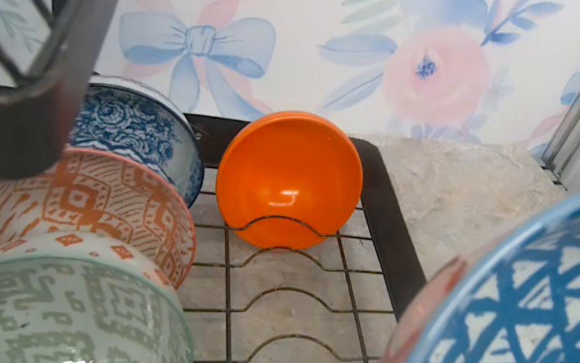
(1) Does the grey-green bowl at (50, 348) or the blue-and-white bowl at (133, 131) sit farther from the camera? Answer in a sentence.
Solution: That's the blue-and-white bowl.
(2) The spot at (341, 4) is less than 30 inches from camera, true?
Solution: yes
(3) Camera-to-red-orange bowl at (80, 202) range, in inches? Round it. Answer in a sentence.
Solution: It's roughly 11 inches from the lens.
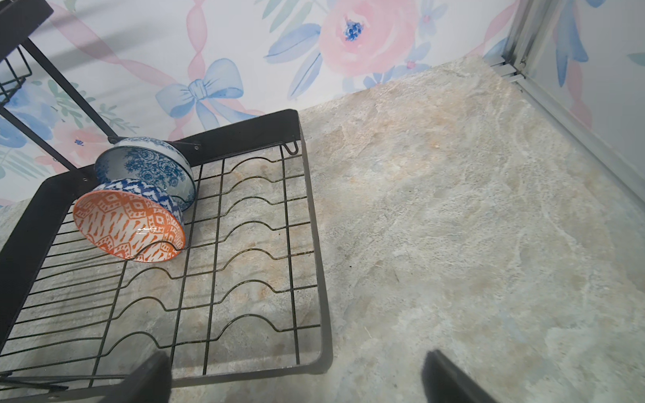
(4) Does the spot at (385, 364) or the red-orange bowl at (126, 224) sit farther from the camera? Answer in a sentence.
Solution: That's the red-orange bowl at (126, 224).
(5) The blue-and-white bowl at (147, 166) is less than 20 inches from camera, true?
Solution: yes
(6) Camera-to-spot at (215, 81) range, in inches? Round it. Answer in a sentence.
Solution: It's roughly 16 inches from the lens.
